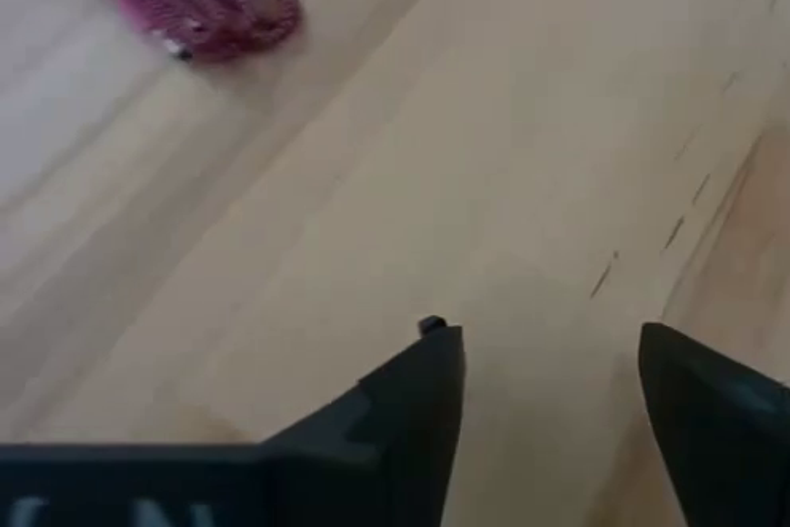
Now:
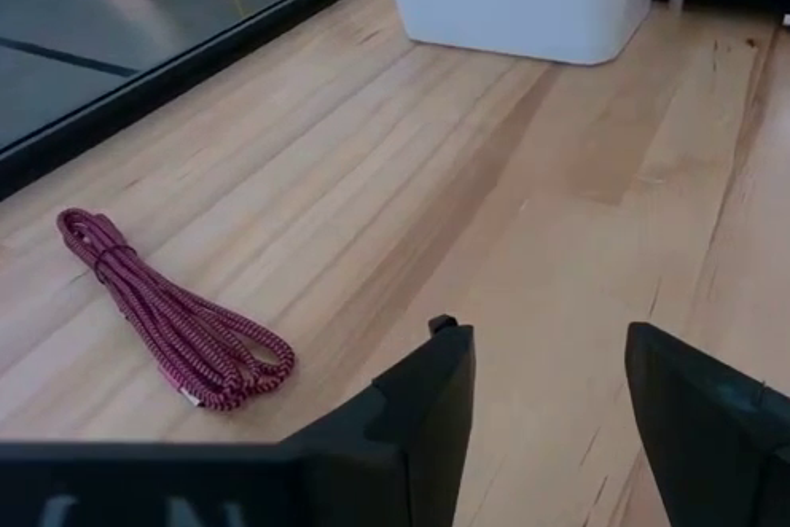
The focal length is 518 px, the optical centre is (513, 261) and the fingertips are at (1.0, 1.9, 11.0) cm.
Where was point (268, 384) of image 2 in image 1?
[264, 39]
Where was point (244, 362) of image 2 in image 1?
[237, 8]
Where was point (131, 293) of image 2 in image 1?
out of view
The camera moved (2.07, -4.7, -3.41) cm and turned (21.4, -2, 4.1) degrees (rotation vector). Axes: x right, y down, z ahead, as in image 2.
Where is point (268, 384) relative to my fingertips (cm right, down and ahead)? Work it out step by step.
Match in image 1: (264, 39)
Lens distortion: small
Without the rotation = (264, 39) rotated by (-21.4, 2, -4.1) degrees = (296, 262)
Disparity in y = 262 - 384 = -122 px
Pixels from centre = 262 - 261 = 1 px
Depth = (focal length * move down - pixels from centre * move ahead) / disparity = (518 * (-4.7) - 1 * (-3.41)) / (-122) = (-2434.6 - (-3.41)) / (-122) = -2431.19 / (-122) = 19.9 cm
Right of the camera = (x - centre x) * depth / focal length = (268 - 513) * 19.9 / 518 = -9.4 cm
Down from the camera = (y - centre y) * depth / focal length = (384 - 261) * 19.9 / 518 = 4.7 cm
From the fingertips = (right, down, depth) - fingertips = (-9.4, 4.7, 19.9) - (1.0, 1.9, 11.0) = (-10.4, 2.8, 8.9) cm
Between the fingers? no
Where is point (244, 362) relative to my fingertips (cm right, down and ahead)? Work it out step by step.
Match in image 1: (237, 8)
Lens distortion: small
Without the rotation = (237, 8) rotated by (-21.4, 2, -4.1) degrees = (275, 238)
Disparity in y = 238 - 362 = -124 px
Pixels from centre = 238 - 261 = -23 px
Depth = (focal length * move down - pixels from centre * move ahead) / disparity = (518 * (-4.7) - (-23) * (-3.41)) / (-124) = (-2434.6 - 78.43) / (-124) = -2513.03 / (-124) = 20.3 cm
Right of the camera = (x - centre x) * depth / focal length = (244 - 513) * 20.3 / 518 = -10.5 cm
Down from the camera = (y - centre y) * depth / focal length = (362 - 261) * 20.3 / 518 = 4.0 cm
From the fingertips = (right, down, depth) - fingertips = (-10.5, 4.0, 20.3) - (1.0, 1.9, 11.0) = (-11.5, 2.1, 9.3) cm
Between the fingers? no
